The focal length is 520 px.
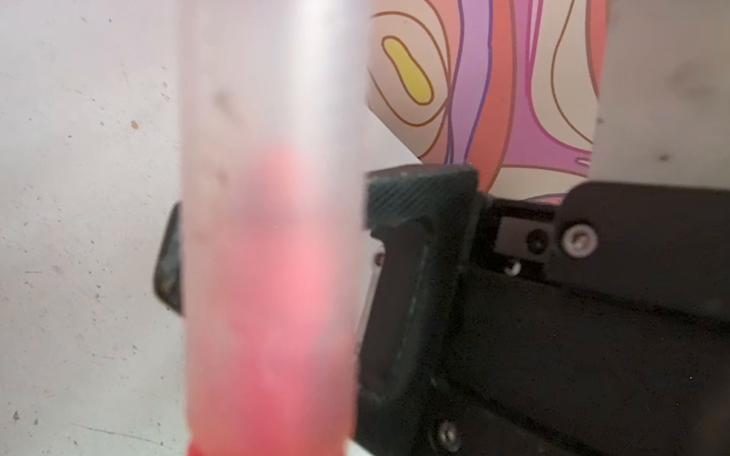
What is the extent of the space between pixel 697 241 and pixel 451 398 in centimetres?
5.5

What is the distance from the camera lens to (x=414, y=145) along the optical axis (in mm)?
720

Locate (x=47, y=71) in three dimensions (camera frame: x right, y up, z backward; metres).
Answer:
(-0.234, 0.108, -0.342)

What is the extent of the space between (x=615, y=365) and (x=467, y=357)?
0.030m

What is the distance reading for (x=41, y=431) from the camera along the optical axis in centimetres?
22.8

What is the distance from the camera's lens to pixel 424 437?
127 millimetres

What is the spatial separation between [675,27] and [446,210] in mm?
52

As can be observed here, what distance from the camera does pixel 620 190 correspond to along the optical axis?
0.111 metres

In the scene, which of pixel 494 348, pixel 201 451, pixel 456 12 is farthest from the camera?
pixel 456 12

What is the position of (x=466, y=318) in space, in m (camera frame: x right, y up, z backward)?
(0.022, -0.019, -0.130)

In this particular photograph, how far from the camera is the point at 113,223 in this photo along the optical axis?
0.316 m

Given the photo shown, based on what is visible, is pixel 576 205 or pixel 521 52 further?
pixel 521 52

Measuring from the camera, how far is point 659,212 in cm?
10.6

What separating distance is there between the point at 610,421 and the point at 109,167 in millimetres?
328

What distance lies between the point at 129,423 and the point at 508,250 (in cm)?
22.3

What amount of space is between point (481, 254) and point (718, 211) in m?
0.048

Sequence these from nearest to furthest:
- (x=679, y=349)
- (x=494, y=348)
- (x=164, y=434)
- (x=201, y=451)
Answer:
(x=201, y=451) < (x=679, y=349) < (x=494, y=348) < (x=164, y=434)

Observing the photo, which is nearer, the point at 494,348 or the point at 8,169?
the point at 494,348

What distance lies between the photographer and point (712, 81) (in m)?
0.107

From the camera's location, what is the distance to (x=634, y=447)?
10.5cm

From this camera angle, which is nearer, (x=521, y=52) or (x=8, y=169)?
(x=8, y=169)

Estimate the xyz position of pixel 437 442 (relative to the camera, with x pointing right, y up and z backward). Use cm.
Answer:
(1.5, -4.5, -12.5)

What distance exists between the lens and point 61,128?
32.5 cm
